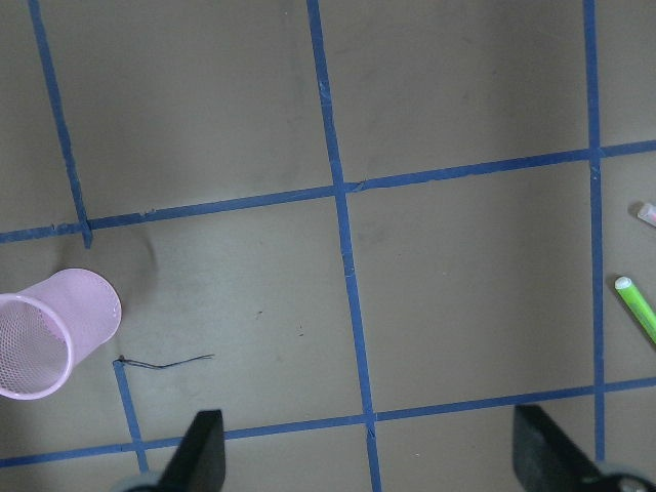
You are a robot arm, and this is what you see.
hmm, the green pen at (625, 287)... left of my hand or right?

Pretty sure it's right.

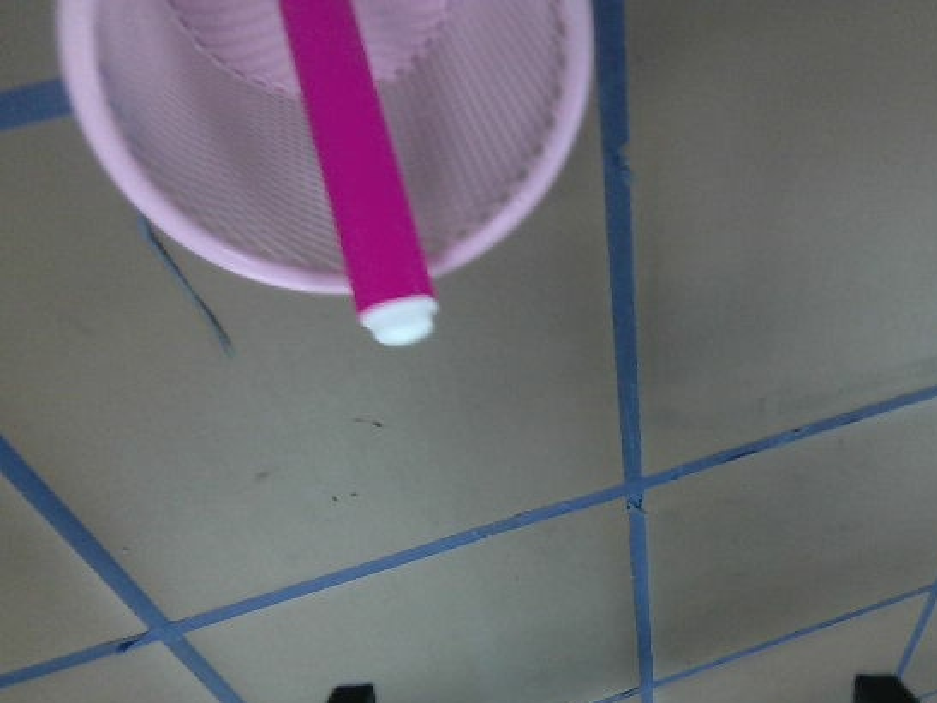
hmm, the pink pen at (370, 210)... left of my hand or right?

Pretty sure it's left.

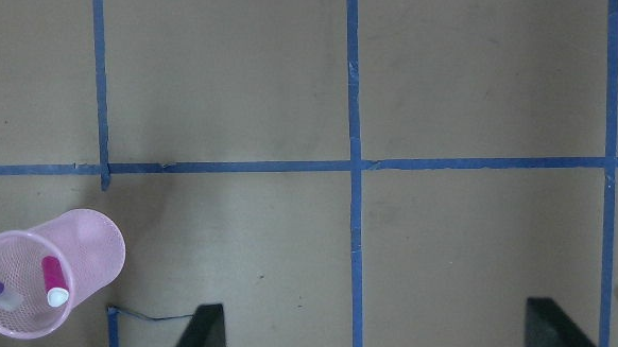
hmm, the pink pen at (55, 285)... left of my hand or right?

Pretty sure it's left.

